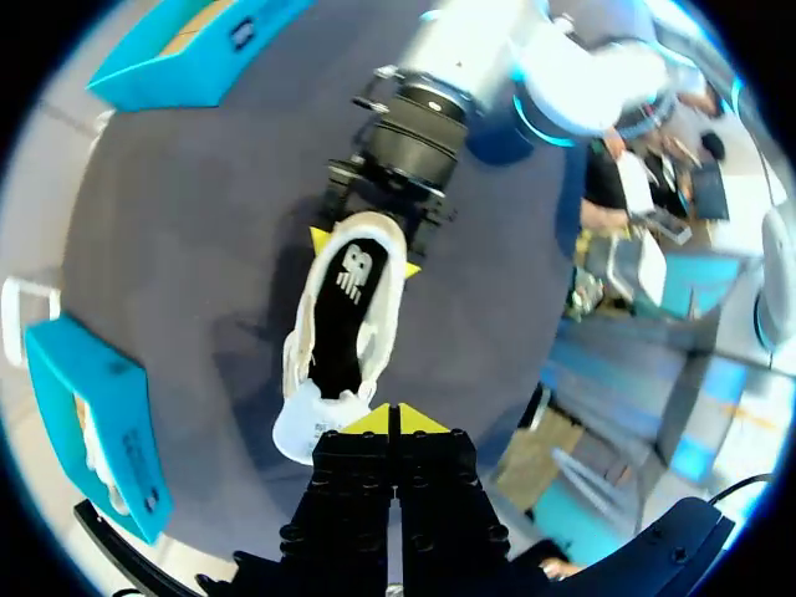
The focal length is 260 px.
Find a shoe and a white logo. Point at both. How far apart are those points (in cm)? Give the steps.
Shoe: at (338, 347), depth: about 28.4 cm
White logo: at (357, 264), depth: about 27.0 cm
Difference in the image plane: about 9.2 cm
Depth difference = 28.4 - 27.0 = 1.4 cm
Straight-line distance = sqrt(difference in the image plane^2 + depth difference^2) = sqrt(9.2^2 + 1.4^2) = 9.3 cm
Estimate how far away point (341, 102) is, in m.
0.280
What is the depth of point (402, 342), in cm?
34.2
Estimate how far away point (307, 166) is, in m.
0.285
